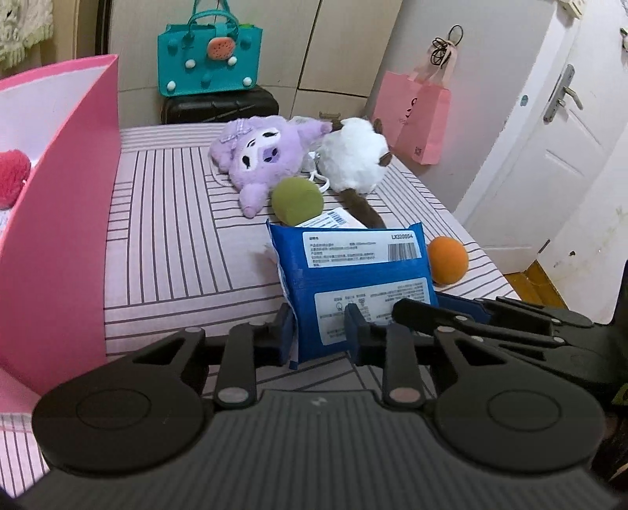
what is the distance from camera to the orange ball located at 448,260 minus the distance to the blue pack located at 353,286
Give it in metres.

It's 0.056 meters farther away.

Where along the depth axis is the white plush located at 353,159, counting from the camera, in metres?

Roughly 0.273 meters from the viewpoint.

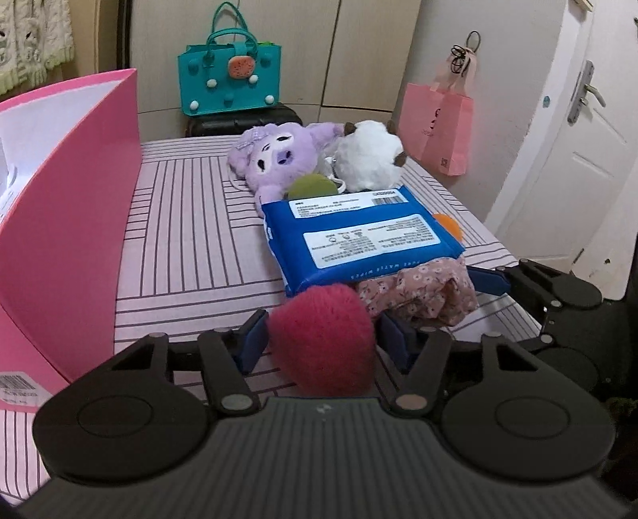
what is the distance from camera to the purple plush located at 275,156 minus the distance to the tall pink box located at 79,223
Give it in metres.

It's 0.148 meters farther away.

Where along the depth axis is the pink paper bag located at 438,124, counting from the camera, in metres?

Roughly 0.869 meters from the viewpoint.

